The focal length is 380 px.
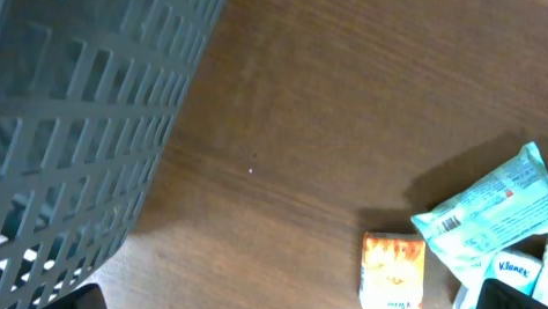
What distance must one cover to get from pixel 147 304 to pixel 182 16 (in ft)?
0.977

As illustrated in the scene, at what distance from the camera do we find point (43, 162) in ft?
0.617

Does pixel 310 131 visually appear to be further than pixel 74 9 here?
Yes

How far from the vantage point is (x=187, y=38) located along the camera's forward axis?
30.8 cm

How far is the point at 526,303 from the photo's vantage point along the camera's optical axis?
0.075m

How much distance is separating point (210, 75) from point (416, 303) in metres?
0.293

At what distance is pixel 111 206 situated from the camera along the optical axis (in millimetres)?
303

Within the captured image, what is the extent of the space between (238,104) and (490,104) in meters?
0.239

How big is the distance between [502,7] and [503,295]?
341 mm

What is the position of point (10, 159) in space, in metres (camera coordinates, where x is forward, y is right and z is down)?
(0.164, -0.111, 0.002)

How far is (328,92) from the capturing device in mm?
362

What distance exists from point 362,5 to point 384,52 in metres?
0.049

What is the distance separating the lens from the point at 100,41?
0.620ft

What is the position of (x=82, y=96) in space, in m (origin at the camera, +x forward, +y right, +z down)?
(0.199, -0.098, -0.029)

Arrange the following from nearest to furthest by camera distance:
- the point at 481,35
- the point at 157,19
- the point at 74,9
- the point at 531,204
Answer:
the point at 74,9 < the point at 157,19 < the point at 531,204 < the point at 481,35

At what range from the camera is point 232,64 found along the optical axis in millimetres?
375

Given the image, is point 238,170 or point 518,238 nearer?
point 518,238

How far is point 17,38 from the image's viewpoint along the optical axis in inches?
5.39

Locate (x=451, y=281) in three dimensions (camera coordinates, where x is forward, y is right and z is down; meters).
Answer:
(0.351, 0.174, 0.124)

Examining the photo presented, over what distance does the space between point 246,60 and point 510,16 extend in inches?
9.73

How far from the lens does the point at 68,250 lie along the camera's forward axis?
0.261 metres

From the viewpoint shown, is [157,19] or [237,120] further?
[237,120]

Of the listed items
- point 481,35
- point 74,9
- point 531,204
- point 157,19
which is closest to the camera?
point 74,9
